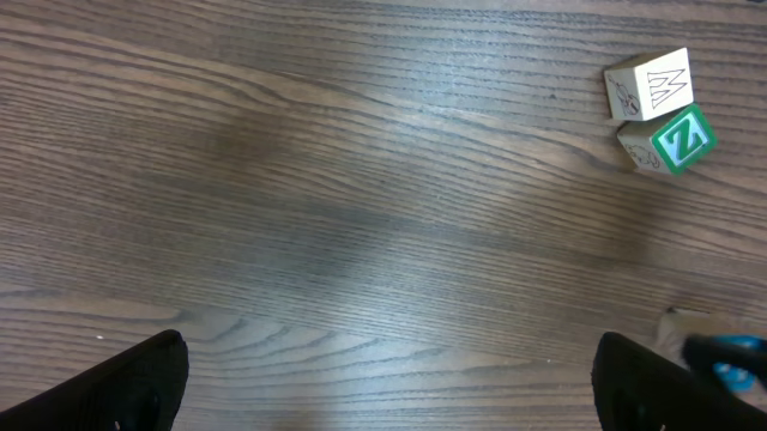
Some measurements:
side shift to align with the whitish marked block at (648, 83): 142 mm right
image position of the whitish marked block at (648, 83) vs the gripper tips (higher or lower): higher
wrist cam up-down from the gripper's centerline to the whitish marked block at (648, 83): 45 mm up
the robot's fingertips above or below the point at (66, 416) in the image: above
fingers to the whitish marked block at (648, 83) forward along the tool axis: 146 mm
